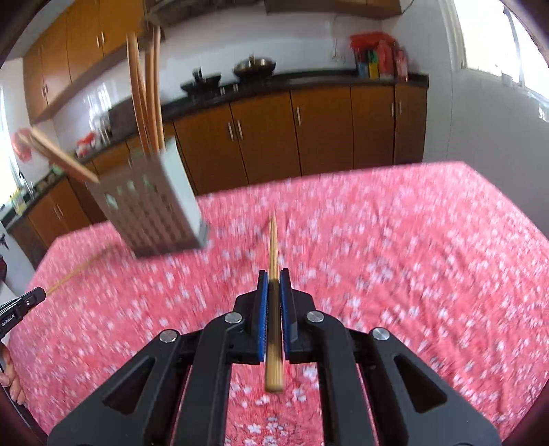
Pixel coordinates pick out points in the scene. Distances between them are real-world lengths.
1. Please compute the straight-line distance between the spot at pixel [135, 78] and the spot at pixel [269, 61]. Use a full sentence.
The Euclidean distance from the spot at pixel [135, 78] to the spot at pixel [269, 61] measures 144.8 cm.
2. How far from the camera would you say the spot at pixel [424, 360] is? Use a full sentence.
The range from the camera to the spot at pixel [424, 360] is 11.8 cm.
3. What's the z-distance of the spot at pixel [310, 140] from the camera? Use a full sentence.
From where the picture was taken, the spot at pixel [310, 140] is about 134.9 cm away.
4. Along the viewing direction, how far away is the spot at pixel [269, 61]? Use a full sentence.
The distance between the lens and the spot at pixel [269, 61] is 115.6 cm.
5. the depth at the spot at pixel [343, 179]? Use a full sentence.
From the lens, the spot at pixel [343, 179] is about 37.1 cm away.
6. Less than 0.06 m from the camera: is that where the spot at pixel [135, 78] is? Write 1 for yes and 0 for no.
0
